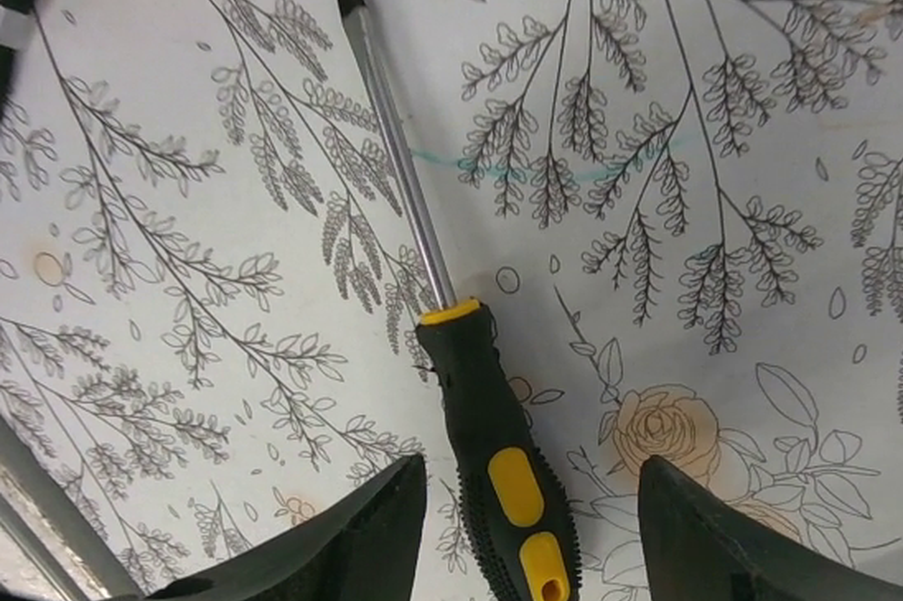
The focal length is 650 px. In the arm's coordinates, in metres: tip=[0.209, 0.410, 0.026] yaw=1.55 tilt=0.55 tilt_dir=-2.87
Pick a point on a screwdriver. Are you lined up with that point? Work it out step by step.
Screwdriver: at (518, 519)
Where the gripper would land: (530, 465)
Gap right in the image ≈ -0.003 m
Gap up in the image ≈ -0.012 m
Image right, in the arm's axes = (cos(yaw), sin(yaw)) = (cos(1.55), sin(1.55)) = (0.021, 1.000)
Image up, in the arm's axes = (-sin(yaw), cos(yaw)) = (-1.000, 0.021)
Move = gap right × image right + gap up × image up = -0.003 × (0.021, 1.000) + (-0.012) × (-1.000, 0.021) = (0.012, -0.003) m
Goal = tip + move = (0.209, 0.410) + (0.012, -0.003) = (0.221, 0.407) m
Length of the move = √(0.012² + (-0.003)²) = 0.012 m
Lined up (within 0.02 m)? 0.012 < 0.02, so yes
